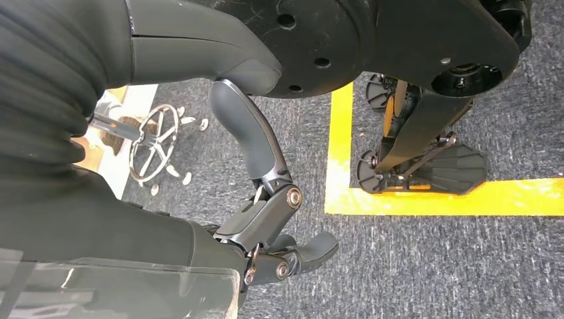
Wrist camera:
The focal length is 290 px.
depth of the yellow floor marking at (425, 200)
From where the picture was taken, the yellow floor marking at (425, 200) is about 60.9 centimeters away.

Order the point at (316, 179) and the point at (436, 205) by distance to the camera: which is closest?
Comparing the point at (316, 179) with the point at (436, 205), the nearer to the camera is the point at (436, 205).

Estimate the true distance between the yellow floor marking at (425, 200) and the point at (387, 85).
The distance from the yellow floor marking at (425, 200) to the point at (387, 85) is 28.4 centimeters.

How far apart are the point at (316, 179) and the point at (542, 262) in real space, point to point?
From the point at (316, 179) to the point at (542, 262) it is 48.0 centimeters.

closer one? the point at (484, 106) / the point at (387, 85)
Of the point at (387, 85) and the point at (484, 106), the one nearer the lens is the point at (484, 106).

How far does the point at (461, 135) lie from the point of view of this shot?
In this image, the depth of the point at (461, 135) is roughly 60.4 centimeters.

Judging from the image, how far is the point at (537, 50) from the point at (461, 135)?
Measured point to point, the point at (537, 50) and the point at (461, 135) are 21.4 centimeters apart.

Straight-line distance, the point at (484, 106) to the point at (436, 205)?
The direct distance between the point at (484, 106) and the point at (436, 205) works out to 22.9 centimeters.

